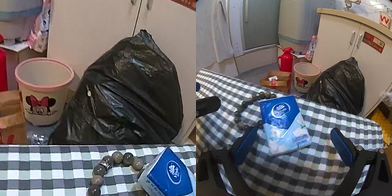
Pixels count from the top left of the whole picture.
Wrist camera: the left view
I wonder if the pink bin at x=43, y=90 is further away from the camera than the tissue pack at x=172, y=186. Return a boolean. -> True
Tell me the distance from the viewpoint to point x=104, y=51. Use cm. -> 82.5 cm.
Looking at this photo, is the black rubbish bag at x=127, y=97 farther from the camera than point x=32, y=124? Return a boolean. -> False
